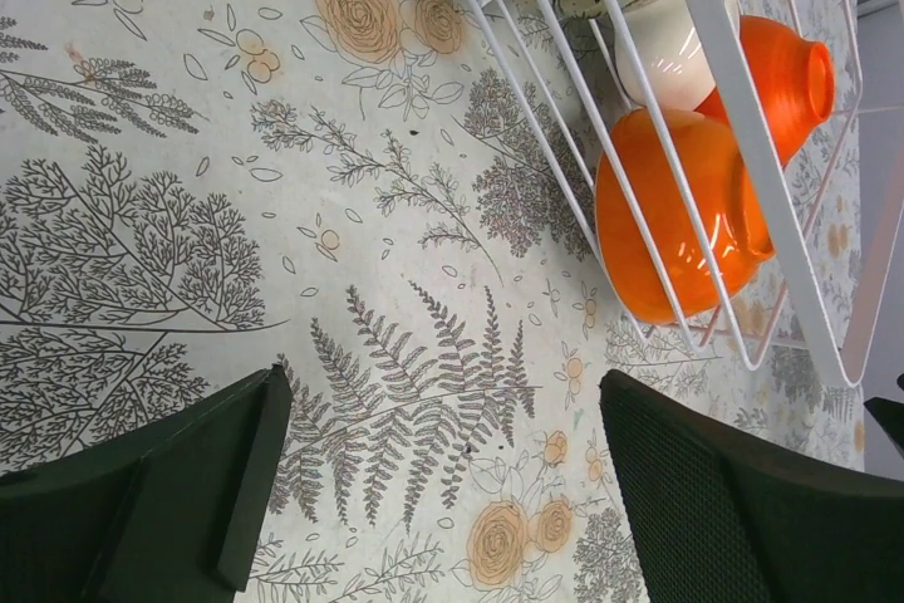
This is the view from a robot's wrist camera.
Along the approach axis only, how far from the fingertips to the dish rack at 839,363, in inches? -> ~1.6 in
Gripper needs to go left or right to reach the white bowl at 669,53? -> Right
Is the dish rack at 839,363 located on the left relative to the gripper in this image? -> Nope
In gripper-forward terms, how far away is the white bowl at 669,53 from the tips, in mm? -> ~190 mm
